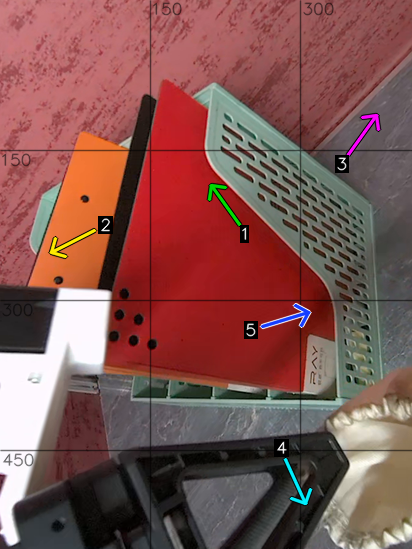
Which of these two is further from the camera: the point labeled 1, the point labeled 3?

the point labeled 3

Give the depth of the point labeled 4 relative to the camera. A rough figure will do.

6 inches

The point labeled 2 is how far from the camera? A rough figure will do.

16 inches

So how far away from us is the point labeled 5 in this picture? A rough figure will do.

17 inches

